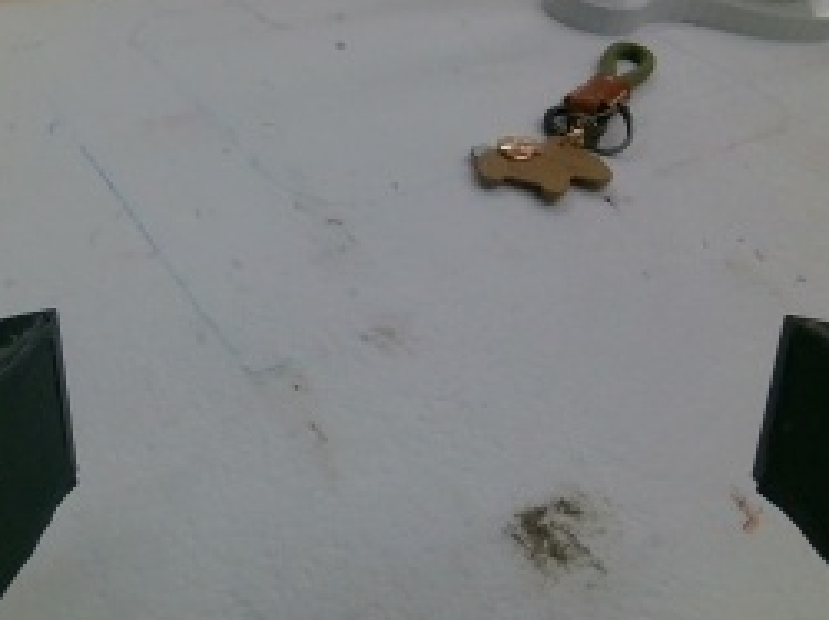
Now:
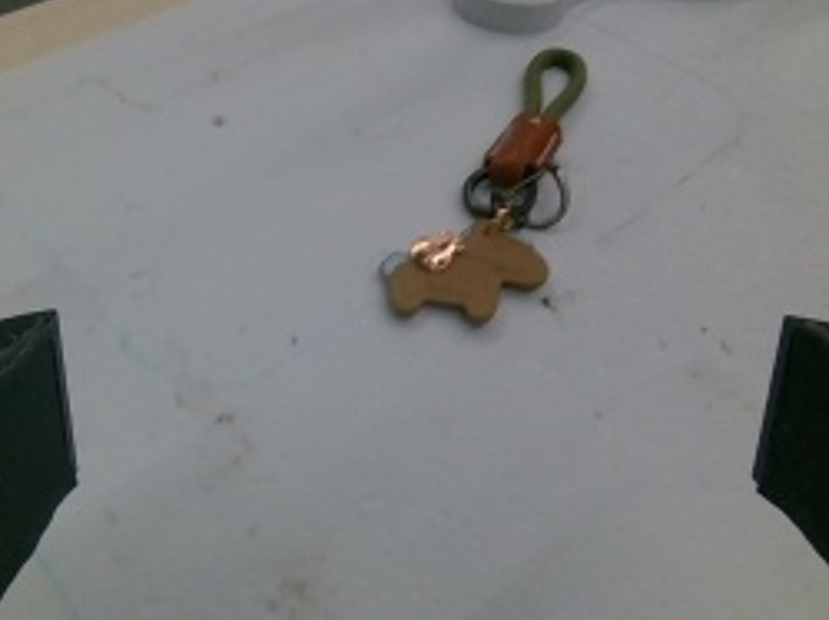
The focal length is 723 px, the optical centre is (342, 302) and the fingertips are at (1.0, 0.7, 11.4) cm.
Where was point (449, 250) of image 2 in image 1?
[530, 148]
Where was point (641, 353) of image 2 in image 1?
[686, 244]
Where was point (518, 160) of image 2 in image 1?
[594, 99]
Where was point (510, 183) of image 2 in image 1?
[585, 112]
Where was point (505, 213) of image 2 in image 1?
[579, 133]
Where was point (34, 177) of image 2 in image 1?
[186, 52]
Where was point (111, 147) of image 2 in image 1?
[250, 45]
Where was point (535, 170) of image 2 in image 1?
[608, 108]
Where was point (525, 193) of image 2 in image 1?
[597, 124]
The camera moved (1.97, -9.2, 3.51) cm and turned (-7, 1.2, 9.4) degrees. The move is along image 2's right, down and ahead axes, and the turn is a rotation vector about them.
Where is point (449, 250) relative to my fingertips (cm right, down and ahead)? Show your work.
Same point in image 1: (530, 148)
Lens distortion: small
Without the rotation = (530, 148) rotated by (7, -1.2, -9.4) degrees = (485, 25)
Disparity in y = 25 - 250 = -225 px
Pixels from centre = 25 - 302 = -277 px
Depth = (focal length * move down - pixels from centre * move ahead) / disparity = (723 * (-9.2) - (-277) * 3.51) / (-225) = (-6651.6 - (-972.27)) / (-225) = -5679.33 / (-225) = 25.2 cm
Right of the camera = (x - centre x) * depth / focal length = (449 - 342) * 25.2 / 723 = 3.7 cm
Down from the camera = (y - centre y) * depth / focal length = (250 - 302) * 25.2 / 723 = -1.8 cm
Offset = (right, down, depth) - fingertips = (3.7, -1.8, 25.2) - (1.0, 0.7, 11.4) = (2.7, -2.5, 13.8) cm
Between the fingers? no
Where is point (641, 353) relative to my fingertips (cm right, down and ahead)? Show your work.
Same point in image 1: (686, 244)
Lens distortion: small
Without the rotation = (686, 244) rotated by (7, -1.2, -9.4) degrees = (654, 100)
Disparity in y = 100 - 353 = -253 px
Pixels from centre = 100 - 302 = -202 px
Depth = (focal length * move down - pixels from centre * move ahead) / disparity = (723 * (-9.2) - (-202) * 3.51) / (-253) = (-6651.6 - (-709.02)) / (-253) = -5942.58 / (-253) = 23.5 cm
Right of the camera = (x - centre x) * depth / focal length = (641 - 342) * 23.5 / 723 = 9.7 cm
Down from the camera = (y - centre y) * depth / focal length = (353 - 302) * 23.5 / 723 = 1.7 cm
Offset = (right, down, depth) - fingertips = (9.7, 1.7, 23.5) - (1.0, 0.7, 11.4) = (8.7, 1.0, 12.1) cm
Between the fingers? no
